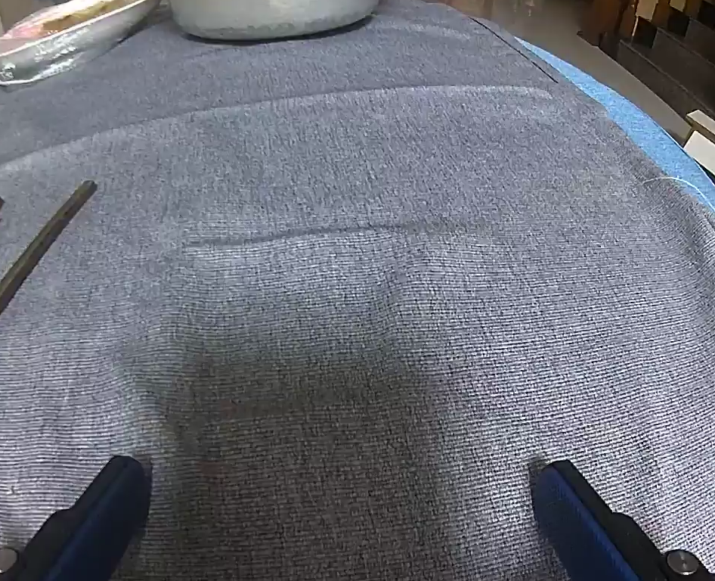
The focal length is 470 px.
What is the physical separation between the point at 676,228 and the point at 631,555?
172mm

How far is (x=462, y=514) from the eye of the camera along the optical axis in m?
0.104

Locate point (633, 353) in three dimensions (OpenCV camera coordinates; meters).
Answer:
(0.095, 0.020, 0.138)

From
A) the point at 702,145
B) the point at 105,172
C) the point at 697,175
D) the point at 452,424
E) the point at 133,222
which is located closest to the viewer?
the point at 452,424

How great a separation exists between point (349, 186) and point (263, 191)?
35mm

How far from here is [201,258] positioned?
6.23 inches

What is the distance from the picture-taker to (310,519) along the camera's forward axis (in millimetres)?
102

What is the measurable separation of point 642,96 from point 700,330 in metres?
2.372

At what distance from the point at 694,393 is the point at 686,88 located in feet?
8.375

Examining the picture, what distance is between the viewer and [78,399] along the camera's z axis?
119mm

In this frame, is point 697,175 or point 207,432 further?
point 697,175

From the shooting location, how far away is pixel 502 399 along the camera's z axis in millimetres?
126

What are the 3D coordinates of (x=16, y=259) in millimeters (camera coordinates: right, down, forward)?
(-144, -16, 158)

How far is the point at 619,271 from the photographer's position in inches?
6.40

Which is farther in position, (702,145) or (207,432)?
(702,145)

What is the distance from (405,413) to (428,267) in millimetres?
56

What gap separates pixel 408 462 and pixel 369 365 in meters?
0.031

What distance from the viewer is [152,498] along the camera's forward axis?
0.102 metres

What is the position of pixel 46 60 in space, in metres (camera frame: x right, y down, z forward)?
(-0.259, -0.203, 0.293)

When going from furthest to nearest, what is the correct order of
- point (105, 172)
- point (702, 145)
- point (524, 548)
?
1. point (702, 145)
2. point (105, 172)
3. point (524, 548)

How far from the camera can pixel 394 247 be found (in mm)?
164

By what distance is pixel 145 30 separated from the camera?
0.355 metres
